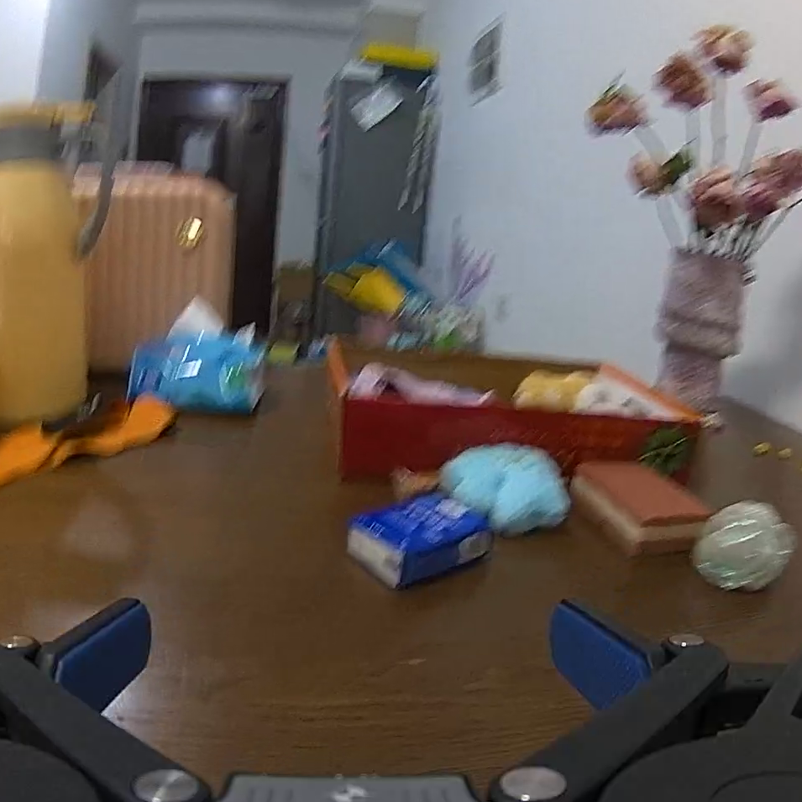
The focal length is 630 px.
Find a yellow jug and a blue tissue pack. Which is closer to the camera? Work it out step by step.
Yellow jug: pixel (24, 285), depth ≈ 50.7 cm
Blue tissue pack: pixel (421, 541), depth ≈ 35.3 cm
Depths: 35.3 < 50.7
Closer: blue tissue pack
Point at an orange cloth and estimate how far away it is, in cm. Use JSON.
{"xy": [45, 453], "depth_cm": 46.7}
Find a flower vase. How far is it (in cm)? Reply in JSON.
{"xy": [700, 318], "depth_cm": 78.5}
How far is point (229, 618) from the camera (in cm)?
31.0
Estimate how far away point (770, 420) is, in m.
0.853
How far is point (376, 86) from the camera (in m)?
2.888
